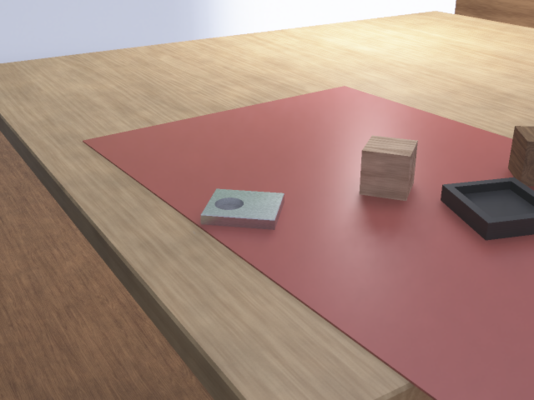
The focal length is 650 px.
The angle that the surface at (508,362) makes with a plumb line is 90 degrees.
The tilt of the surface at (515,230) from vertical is 0 degrees.
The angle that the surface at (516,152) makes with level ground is 90 degrees.
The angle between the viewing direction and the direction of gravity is 65 degrees.
